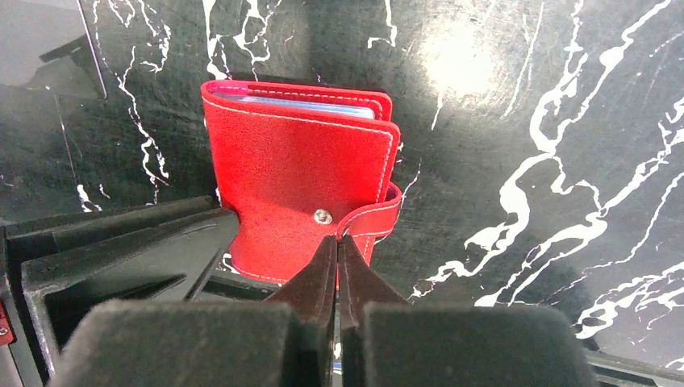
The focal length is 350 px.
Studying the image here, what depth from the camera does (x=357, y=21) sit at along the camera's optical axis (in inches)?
4.89

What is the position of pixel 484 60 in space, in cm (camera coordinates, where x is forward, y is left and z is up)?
(13.0, -5.3, 5.1)

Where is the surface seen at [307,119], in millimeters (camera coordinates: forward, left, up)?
(130, 13, 29)

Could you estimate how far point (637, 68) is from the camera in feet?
0.422

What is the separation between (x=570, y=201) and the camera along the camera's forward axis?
6.68 inches

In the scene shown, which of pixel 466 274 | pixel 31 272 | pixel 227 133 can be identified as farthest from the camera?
pixel 466 274

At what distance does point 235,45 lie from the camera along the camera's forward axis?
0.132m

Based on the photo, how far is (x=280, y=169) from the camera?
0.145 metres

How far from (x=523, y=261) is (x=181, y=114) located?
0.194 m

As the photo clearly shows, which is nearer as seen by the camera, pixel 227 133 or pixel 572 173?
pixel 227 133

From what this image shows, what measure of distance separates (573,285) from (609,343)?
8.4cm

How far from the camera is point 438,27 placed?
124 mm

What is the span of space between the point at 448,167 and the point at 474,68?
4.6 centimetres

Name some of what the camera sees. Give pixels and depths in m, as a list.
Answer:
- card holder (299, 172): 0.145 m

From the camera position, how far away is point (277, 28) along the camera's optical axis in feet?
0.417

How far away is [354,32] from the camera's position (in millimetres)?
127

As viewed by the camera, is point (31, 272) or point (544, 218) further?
point (544, 218)

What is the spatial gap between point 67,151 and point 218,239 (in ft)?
0.287
